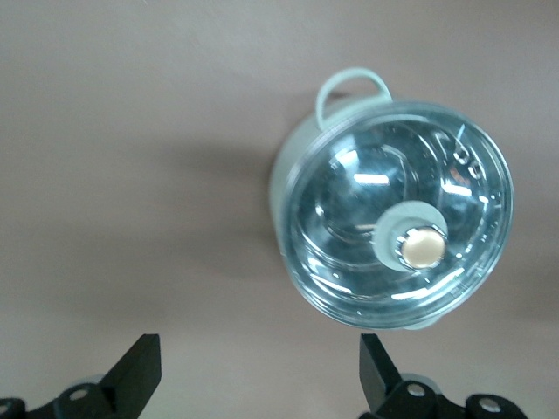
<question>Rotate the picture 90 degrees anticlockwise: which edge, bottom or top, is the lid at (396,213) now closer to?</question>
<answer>top</answer>
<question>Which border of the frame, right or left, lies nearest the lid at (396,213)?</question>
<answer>right</answer>
